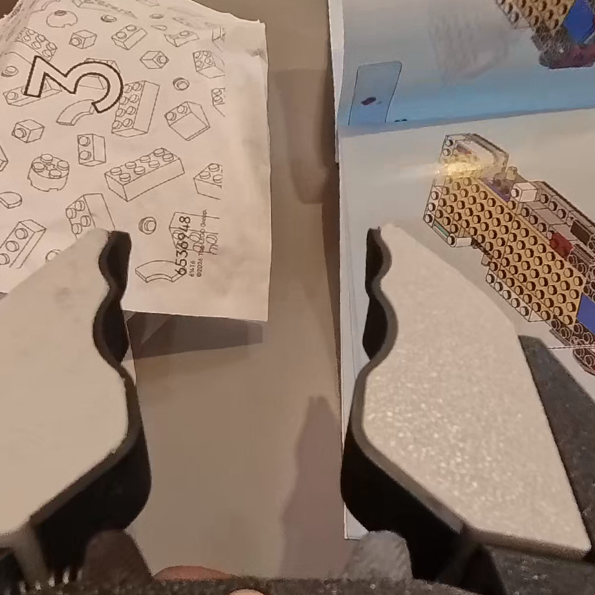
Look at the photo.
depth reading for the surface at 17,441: 0.07 m
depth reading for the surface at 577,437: 0.08 m
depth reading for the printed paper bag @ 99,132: 0.21 m
